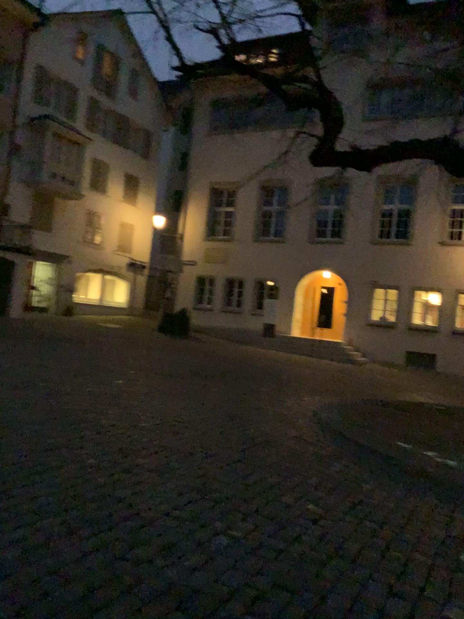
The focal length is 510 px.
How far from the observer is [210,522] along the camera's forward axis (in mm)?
3064

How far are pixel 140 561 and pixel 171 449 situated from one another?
191cm

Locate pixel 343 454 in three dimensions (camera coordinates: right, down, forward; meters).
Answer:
(1.07, 1.45, 4.93)

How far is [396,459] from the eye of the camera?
16.1 ft

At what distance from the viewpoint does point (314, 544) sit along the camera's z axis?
2.92 metres

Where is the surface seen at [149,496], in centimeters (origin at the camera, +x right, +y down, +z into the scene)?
(-53, 126, 336)

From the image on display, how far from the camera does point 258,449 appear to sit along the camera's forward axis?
15.7 ft

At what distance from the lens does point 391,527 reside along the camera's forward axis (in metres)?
3.27

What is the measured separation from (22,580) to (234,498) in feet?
5.11

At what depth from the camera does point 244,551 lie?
274cm

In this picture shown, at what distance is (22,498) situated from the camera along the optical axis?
123 inches

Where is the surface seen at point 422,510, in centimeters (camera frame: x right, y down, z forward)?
(135, 146, 362)

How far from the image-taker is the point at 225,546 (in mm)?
2773

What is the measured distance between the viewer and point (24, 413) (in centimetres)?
497
